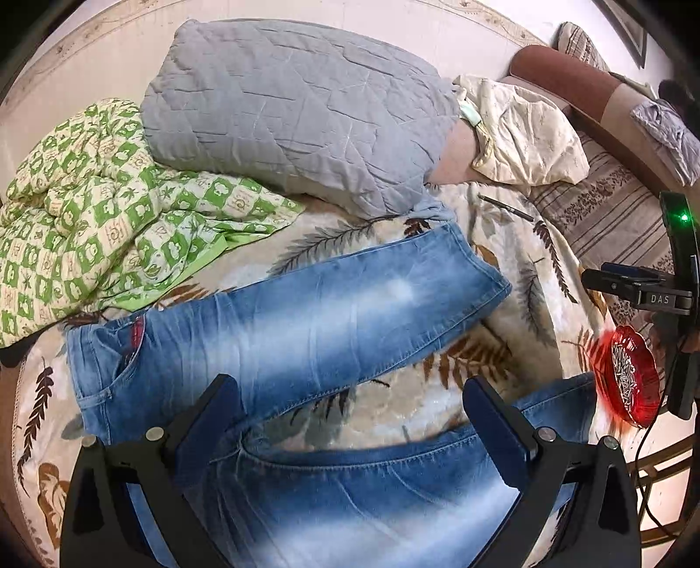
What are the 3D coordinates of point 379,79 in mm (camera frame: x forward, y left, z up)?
(340, -53, 377)

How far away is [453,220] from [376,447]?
414mm

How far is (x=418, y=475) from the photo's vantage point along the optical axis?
0.671 ft

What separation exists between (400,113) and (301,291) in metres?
0.334

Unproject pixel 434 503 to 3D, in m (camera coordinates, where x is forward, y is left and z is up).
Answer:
(0.184, -0.078, -0.183)

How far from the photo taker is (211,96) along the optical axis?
0.286 m

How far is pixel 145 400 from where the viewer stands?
7.59 inches

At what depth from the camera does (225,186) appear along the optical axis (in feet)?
1.169

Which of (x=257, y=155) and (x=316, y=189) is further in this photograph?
(x=316, y=189)

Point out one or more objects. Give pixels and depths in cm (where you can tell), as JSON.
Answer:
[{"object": "cream pillow", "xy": [525, 131], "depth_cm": 48.4}, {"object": "green checked blanket", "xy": [88, 210]}, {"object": "leaf-patterned blanket", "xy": [516, 271], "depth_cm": 40.2}, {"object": "grey quilted cover", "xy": [285, 109], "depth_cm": 31.4}, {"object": "red glass dish", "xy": [630, 380]}]

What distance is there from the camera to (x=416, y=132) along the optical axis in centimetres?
37.7

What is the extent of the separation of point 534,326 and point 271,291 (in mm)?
345

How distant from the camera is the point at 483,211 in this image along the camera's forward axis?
1.683 ft

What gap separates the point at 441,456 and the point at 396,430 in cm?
5.4

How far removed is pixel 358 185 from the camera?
1.228 ft

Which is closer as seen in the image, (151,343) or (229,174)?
(151,343)

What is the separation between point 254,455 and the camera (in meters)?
0.194

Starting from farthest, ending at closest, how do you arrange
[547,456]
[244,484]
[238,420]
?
[238,420], [244,484], [547,456]
